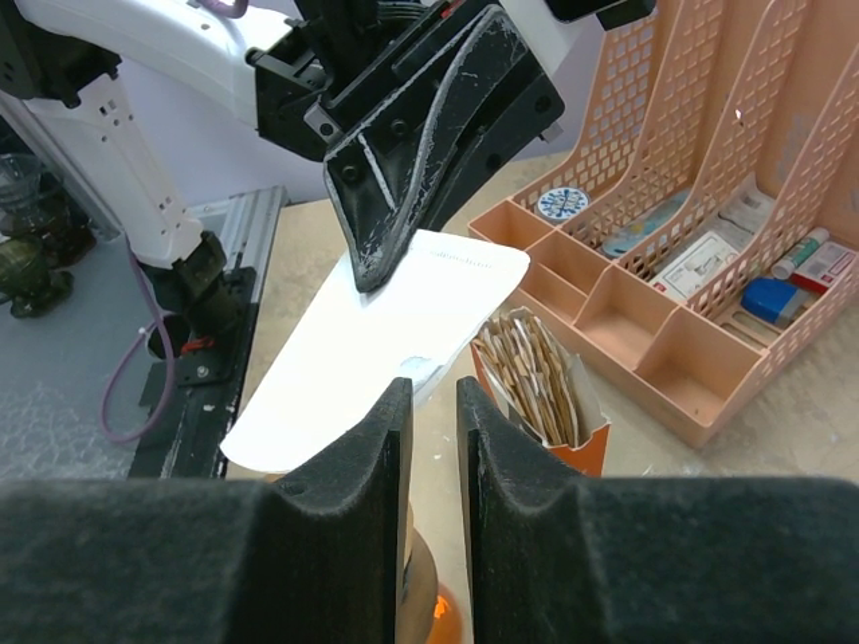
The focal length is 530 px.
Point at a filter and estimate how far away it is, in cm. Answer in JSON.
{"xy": [391, 337], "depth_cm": 17.7}
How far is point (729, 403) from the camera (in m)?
0.453
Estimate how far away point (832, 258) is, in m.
0.571
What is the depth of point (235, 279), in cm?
74.9
